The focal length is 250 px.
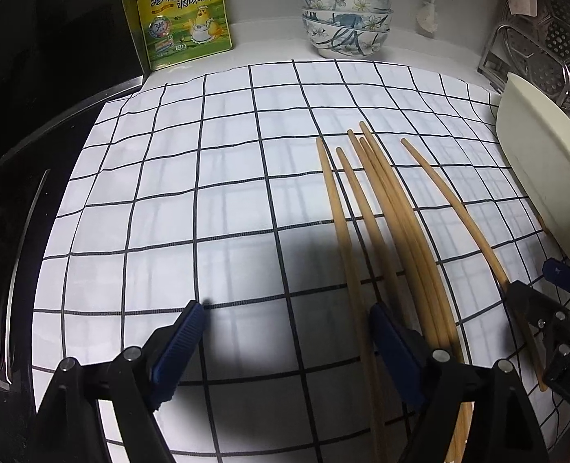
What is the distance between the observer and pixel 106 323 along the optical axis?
11.0cm

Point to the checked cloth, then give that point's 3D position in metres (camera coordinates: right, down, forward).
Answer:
[206,209], at (-0.049, -0.014, 0.149)

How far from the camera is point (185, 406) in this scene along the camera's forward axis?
0.306 ft

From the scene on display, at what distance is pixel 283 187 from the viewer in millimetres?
158

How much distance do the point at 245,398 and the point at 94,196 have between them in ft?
0.580

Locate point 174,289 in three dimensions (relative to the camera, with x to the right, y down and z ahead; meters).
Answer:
(-0.060, 0.031, 0.124)

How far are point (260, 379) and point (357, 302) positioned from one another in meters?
0.062

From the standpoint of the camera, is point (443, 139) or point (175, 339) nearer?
point (175, 339)

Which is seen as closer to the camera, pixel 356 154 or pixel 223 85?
pixel 356 154

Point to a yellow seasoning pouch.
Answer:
(184, 18)

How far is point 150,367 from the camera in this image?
0.209 ft

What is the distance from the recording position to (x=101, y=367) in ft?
0.199

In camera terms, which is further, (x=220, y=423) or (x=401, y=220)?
(x=401, y=220)

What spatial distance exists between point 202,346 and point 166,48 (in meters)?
0.382

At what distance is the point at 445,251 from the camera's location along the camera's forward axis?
136mm

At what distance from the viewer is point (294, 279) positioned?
129mm

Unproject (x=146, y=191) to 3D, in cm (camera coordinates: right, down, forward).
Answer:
(-9.9, -2.9, 15.7)

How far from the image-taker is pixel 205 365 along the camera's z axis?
4.13 inches

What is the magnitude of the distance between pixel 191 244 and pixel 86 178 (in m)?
0.130
